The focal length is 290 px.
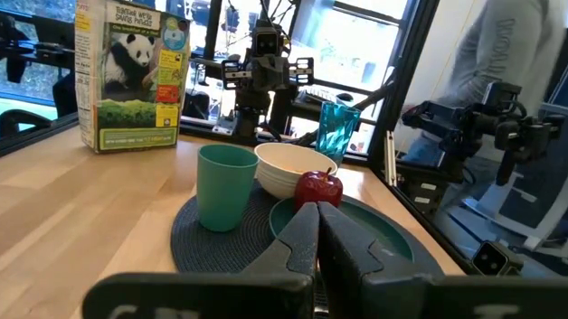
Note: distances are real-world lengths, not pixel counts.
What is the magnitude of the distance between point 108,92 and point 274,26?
0.331 m

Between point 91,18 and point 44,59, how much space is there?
1.823 meters

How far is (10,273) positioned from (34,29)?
264.6 centimetres

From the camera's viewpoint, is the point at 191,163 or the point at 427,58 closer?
the point at 191,163

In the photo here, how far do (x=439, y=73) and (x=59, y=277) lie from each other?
367.6 cm

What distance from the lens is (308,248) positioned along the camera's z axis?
6.9cm

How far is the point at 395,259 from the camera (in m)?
0.064

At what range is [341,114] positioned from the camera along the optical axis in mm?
671

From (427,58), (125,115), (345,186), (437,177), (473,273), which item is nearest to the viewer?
(473,273)

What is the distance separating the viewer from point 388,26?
339.7cm

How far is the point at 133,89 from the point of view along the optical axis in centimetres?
54.1

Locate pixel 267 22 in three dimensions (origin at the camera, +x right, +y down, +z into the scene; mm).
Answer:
(-34, -278, 594)

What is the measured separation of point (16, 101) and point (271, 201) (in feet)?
10.712

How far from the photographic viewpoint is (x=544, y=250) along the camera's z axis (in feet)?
4.932

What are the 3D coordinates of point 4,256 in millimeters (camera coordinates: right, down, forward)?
(-271, 94, 284)

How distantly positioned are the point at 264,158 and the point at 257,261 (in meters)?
0.503

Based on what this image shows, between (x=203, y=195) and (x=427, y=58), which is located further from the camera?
(x=427, y=58)

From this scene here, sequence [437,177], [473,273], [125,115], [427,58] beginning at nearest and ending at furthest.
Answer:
1. [473,273]
2. [125,115]
3. [437,177]
4. [427,58]

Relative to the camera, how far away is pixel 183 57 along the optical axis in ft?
1.952

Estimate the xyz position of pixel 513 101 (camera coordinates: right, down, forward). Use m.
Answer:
(0.611, -0.154, 0.765)

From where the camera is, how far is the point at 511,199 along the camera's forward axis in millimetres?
1553

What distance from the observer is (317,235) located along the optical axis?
7.9cm

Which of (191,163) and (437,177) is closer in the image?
(191,163)
